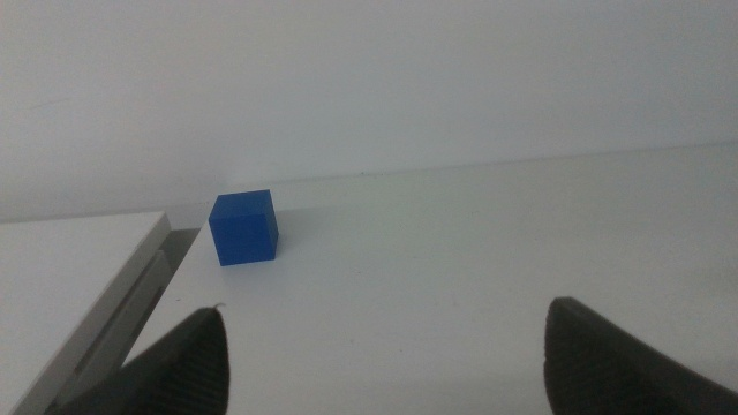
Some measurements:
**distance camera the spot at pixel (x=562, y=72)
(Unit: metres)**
0.586m.

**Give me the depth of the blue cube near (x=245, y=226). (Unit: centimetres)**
46.7cm.

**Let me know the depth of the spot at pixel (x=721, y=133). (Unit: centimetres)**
62.0cm.

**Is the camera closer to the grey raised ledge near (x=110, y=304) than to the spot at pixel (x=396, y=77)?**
Yes.

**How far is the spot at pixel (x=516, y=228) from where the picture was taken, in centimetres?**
49.7cm.

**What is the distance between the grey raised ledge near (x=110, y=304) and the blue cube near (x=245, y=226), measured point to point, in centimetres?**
13.5cm.

